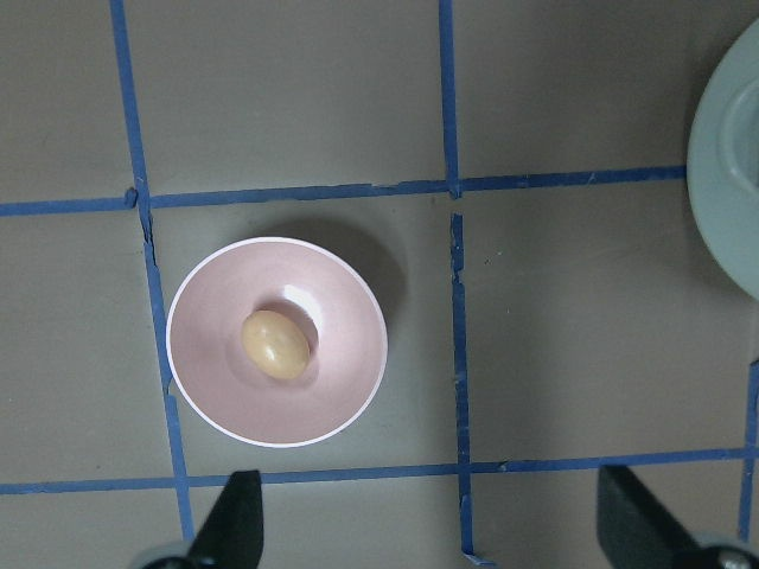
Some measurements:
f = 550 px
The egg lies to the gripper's left.
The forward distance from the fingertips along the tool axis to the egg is 0.246 m.
